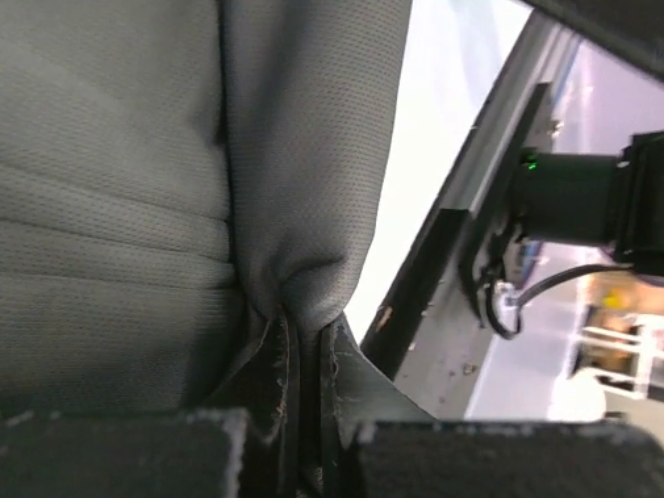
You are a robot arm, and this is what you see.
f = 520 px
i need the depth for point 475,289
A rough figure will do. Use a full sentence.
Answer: The z-distance from the camera to point 475,289 is 32cm.
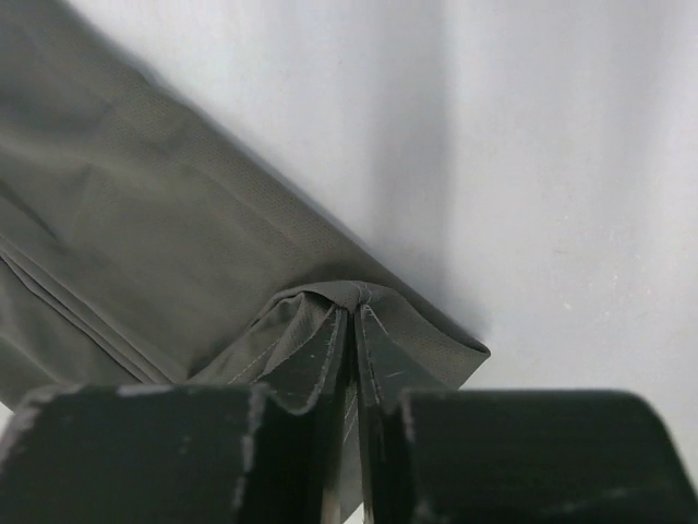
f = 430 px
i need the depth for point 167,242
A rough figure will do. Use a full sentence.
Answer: The z-distance from the camera to point 167,242 is 19cm.
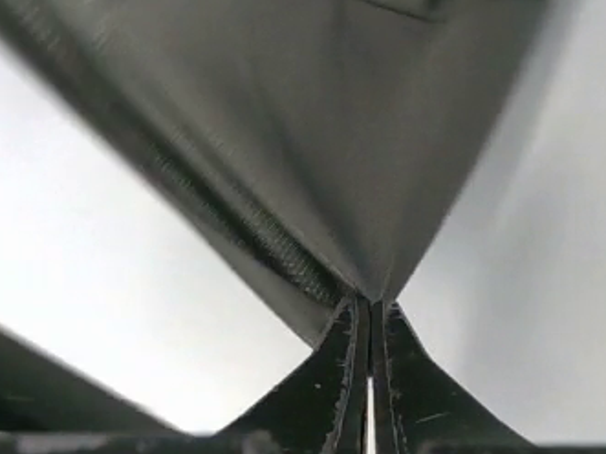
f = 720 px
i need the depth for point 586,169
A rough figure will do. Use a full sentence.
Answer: The z-distance from the camera to point 586,169 is 21cm.
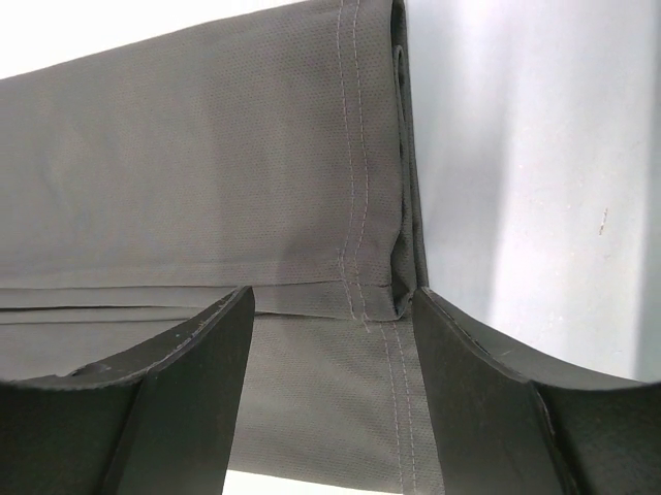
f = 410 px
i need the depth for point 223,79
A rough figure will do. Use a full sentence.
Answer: The z-distance from the camera to point 223,79 is 17cm.
